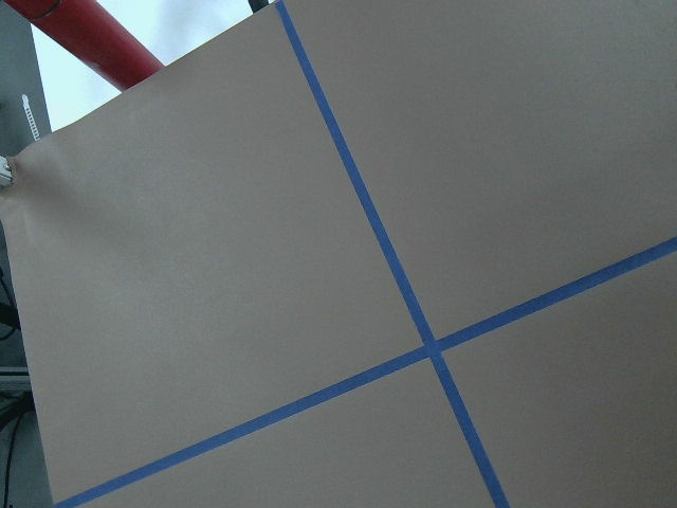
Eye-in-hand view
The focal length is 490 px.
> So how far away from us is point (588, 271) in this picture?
38.4 centimetres
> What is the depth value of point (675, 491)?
33.7 centimetres
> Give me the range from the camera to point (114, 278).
51.2 centimetres
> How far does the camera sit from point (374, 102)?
46.9 centimetres
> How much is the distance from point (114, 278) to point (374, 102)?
32.0 centimetres
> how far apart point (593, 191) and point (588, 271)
6.6 centimetres
